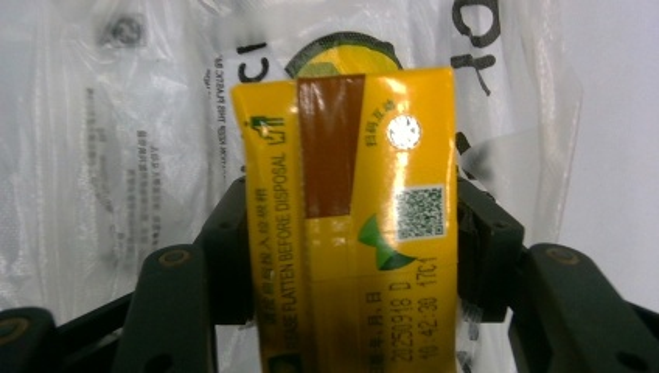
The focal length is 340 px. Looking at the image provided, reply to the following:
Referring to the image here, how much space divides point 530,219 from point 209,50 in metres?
0.18

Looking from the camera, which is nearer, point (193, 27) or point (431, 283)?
point (431, 283)

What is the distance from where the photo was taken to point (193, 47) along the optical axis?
15.3 centimetres

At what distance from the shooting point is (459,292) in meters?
0.08

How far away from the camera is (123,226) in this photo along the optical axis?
0.506 ft

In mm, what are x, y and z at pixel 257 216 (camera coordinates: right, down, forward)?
(-15, 6, 70)

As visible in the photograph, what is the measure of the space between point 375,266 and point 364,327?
0.01 m

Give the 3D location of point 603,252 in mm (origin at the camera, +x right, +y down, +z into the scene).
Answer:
(148, 36, 180)

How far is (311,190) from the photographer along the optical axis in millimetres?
68

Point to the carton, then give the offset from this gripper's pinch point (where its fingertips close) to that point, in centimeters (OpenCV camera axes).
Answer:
(350, 233), offset (-0.4, 0.3, -4.3)

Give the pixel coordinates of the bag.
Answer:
(117, 156)

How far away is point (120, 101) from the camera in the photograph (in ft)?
0.50

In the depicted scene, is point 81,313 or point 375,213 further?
point 81,313

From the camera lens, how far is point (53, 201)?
0.481ft

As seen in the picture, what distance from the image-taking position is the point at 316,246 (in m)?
0.07

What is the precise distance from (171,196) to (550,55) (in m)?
0.20

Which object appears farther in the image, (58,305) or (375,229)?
(58,305)

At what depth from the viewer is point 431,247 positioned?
7.0 centimetres
